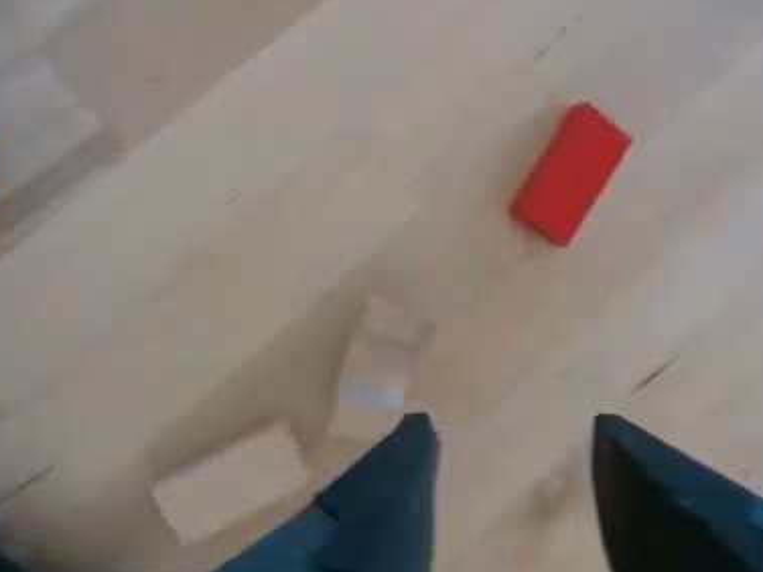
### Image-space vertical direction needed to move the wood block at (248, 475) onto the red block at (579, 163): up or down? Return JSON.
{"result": "up"}

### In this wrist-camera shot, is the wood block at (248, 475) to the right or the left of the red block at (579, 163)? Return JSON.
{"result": "left"}

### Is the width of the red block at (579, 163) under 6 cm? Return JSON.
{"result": true}

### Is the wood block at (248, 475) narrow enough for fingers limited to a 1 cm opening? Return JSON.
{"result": false}

